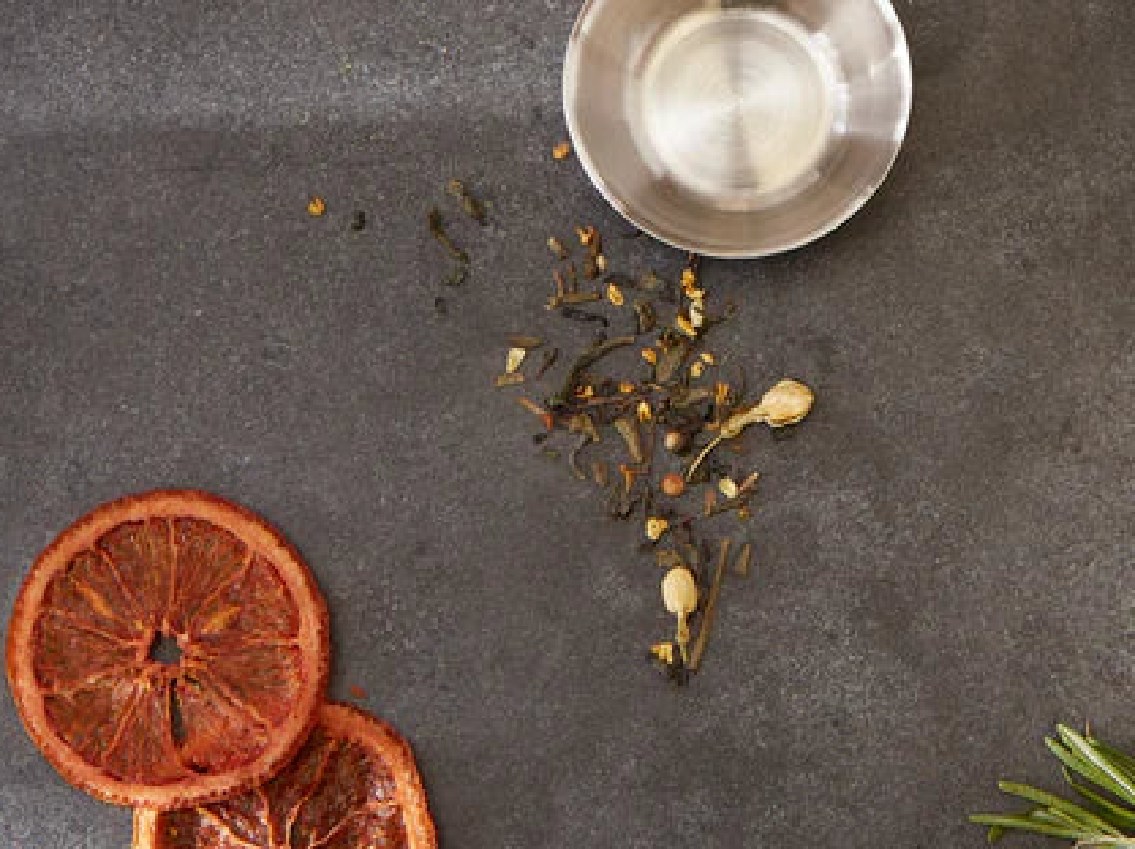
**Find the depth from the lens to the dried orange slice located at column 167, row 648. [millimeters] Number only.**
477

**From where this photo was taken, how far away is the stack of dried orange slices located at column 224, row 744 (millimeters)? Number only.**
474

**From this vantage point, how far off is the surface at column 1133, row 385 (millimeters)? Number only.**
485

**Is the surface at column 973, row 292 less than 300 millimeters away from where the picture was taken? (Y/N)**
N

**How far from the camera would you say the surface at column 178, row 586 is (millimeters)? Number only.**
479

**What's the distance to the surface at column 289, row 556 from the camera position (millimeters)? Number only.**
479

